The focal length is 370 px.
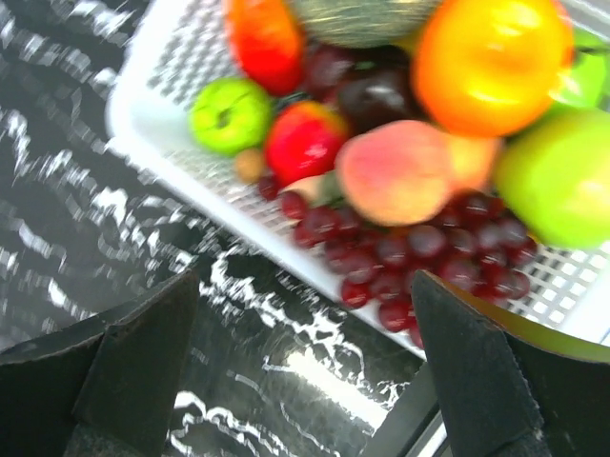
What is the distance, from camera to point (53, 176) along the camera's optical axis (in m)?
0.404

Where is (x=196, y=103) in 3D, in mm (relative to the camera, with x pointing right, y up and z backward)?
(-88, 102, -293)

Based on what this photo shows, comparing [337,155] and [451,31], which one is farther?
[337,155]

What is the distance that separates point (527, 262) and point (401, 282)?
95 millimetres

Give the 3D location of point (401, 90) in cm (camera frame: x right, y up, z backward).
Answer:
(5.8, 8.8, -23.1)

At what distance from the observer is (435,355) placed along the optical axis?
0.125 metres

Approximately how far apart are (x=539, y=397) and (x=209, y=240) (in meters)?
0.334

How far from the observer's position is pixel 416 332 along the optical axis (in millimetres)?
214

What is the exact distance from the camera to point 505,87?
7.52 inches

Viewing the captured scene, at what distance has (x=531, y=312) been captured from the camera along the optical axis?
9.51 inches

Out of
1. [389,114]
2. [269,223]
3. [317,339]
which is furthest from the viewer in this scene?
[317,339]

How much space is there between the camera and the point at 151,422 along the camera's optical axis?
0.346 feet

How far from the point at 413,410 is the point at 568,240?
0.694 ft

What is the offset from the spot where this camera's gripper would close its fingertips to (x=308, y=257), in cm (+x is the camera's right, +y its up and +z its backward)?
(0.1, 0.3, -9.2)

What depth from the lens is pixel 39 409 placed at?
62 mm

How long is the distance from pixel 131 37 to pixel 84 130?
4.30 inches

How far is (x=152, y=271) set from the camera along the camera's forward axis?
1.260 ft

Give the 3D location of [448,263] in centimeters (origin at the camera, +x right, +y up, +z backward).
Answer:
(7.8, -1.7, -20.8)

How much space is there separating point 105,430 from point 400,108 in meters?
0.221

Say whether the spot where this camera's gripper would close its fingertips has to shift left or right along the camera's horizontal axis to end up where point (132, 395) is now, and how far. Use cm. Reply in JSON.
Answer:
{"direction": "left", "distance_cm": 4.3}

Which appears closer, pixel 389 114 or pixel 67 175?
pixel 389 114

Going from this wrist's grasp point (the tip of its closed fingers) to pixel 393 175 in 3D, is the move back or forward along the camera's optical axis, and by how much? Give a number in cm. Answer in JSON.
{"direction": "forward", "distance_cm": 5.0}

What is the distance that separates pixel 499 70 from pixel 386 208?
0.091m

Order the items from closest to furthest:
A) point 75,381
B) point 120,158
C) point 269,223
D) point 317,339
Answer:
point 75,381 < point 269,223 < point 317,339 < point 120,158

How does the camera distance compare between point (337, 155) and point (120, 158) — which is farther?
point (120, 158)

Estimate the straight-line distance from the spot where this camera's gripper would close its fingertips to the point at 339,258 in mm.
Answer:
75

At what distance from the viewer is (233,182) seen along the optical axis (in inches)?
11.39
